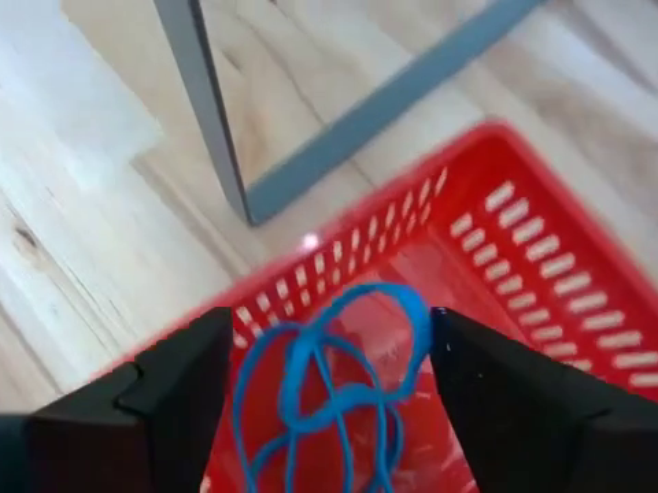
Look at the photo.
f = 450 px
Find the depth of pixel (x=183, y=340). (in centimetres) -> 8.1 cm
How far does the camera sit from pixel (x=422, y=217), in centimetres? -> 17.2 cm
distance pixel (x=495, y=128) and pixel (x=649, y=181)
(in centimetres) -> 11.1 cm
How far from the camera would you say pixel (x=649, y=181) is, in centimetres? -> 20.5 cm
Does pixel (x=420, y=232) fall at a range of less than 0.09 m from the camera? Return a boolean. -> False
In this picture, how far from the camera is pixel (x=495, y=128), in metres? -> 0.139 m
